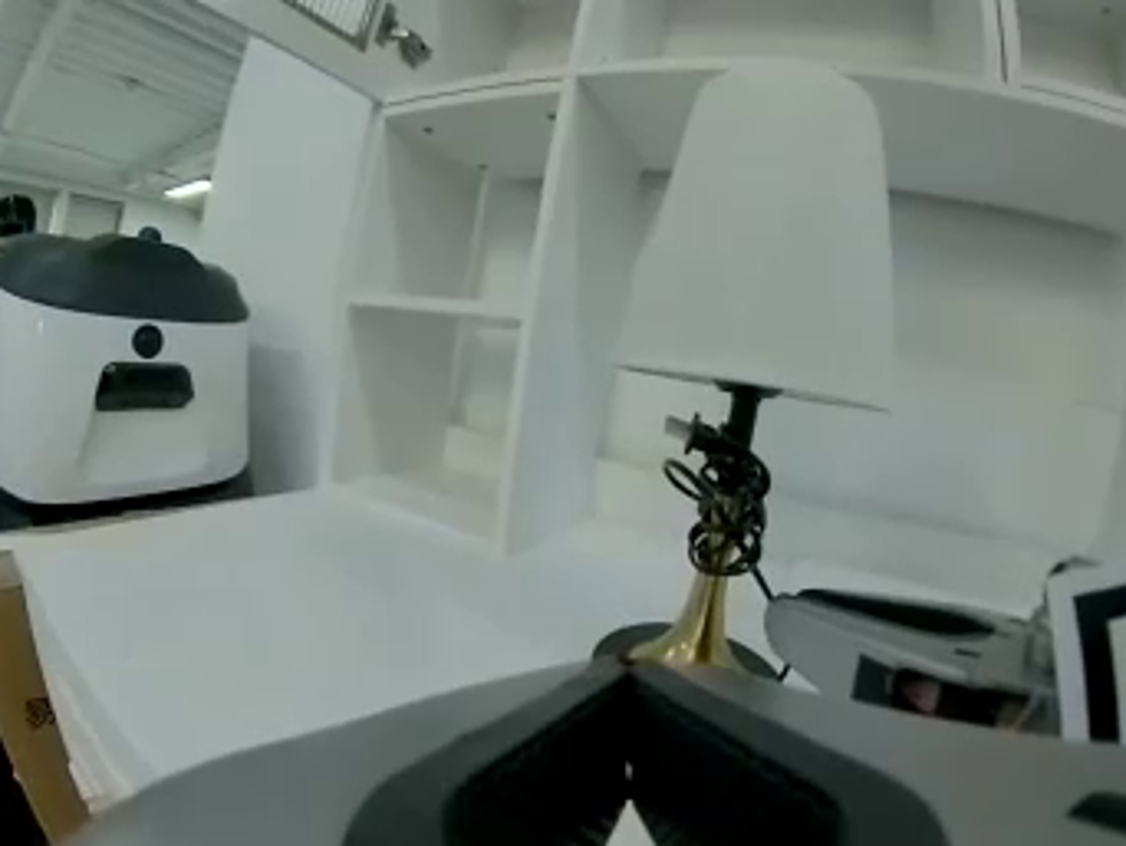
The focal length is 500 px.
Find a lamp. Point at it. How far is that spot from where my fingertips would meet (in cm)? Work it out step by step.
Where the fingertips would meet: pixel (656, 637), depth ≈ 11.0 cm
Lamp: pixel (755, 238), depth ≈ 21.5 cm
Forward = object depth − fingertip depth = 21.5 − 11.0 = 10.5 cm
Right of the fingertips ≈ 5.3 cm
Down from the fingertips ≈ -13.1 cm
Straight-line distance = √(forward² + right² + down²) = √(10.5² + 5.3² + (-13.1)²) = 17.6 cm
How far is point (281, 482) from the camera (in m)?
1.052
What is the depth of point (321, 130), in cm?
99.0
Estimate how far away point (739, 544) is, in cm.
27.8
